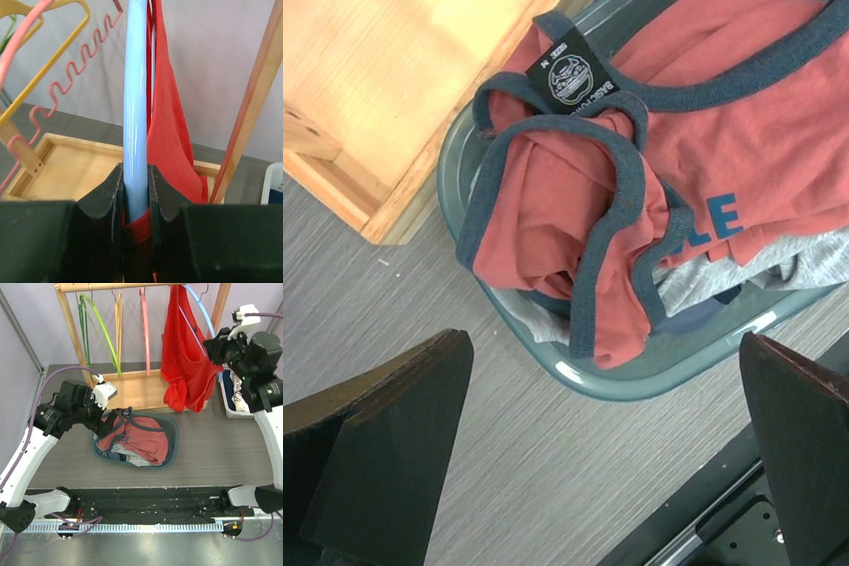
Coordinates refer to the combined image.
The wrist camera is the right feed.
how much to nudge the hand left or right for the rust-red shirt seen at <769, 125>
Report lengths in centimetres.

Right: 9.0 cm.

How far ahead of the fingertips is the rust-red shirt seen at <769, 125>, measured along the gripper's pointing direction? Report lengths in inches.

Around 5.8 in.

